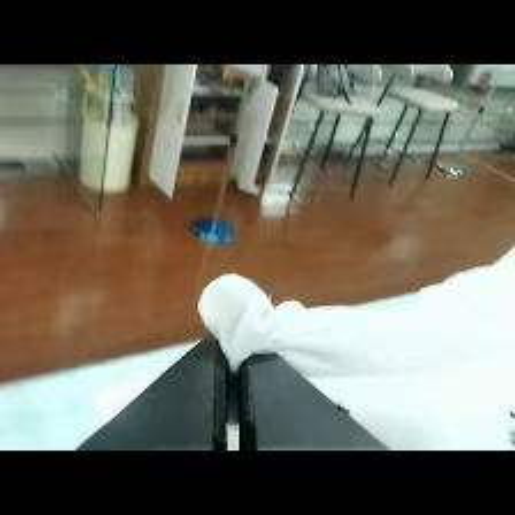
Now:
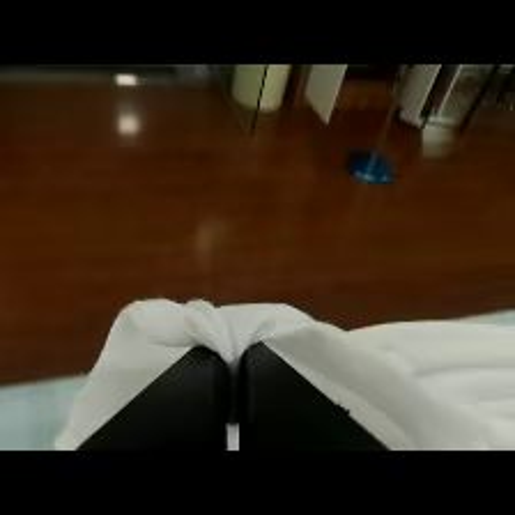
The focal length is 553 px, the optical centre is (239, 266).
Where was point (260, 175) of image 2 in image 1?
[111, 251]
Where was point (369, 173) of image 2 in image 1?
[213, 236]
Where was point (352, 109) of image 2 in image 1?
[195, 183]
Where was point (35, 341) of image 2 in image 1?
out of view
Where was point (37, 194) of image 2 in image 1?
out of view
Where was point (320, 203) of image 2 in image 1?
[170, 270]
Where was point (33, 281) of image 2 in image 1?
out of view
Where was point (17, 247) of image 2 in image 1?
out of view
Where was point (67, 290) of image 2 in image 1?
out of view
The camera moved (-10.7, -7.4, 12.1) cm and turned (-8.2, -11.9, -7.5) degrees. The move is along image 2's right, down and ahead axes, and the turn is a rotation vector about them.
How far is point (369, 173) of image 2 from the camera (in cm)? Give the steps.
In image 1: (213, 236)
Lens distortion: small
Without the rotation = (213, 236) rotated by (8.2, 11.9, 7.5) degrees = (339, 159)
Shift in x = 339 − 369 = -30 px
Pixels from centre = 339 − 239 = 100 px
Depth = (focal length × move right − pixels from centre × move ahead) ÷ shift = (553 × (-10.7) − 100 × 12.1) ÷ (-30) = (-5917.1 − 1210) ÷ (-30) = -7127.1 ÷ (-30) = 237.6 cm
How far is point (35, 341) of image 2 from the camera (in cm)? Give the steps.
In image 1: out of view, so can't triangulate
Depth by eye ≈ 150.9 cm
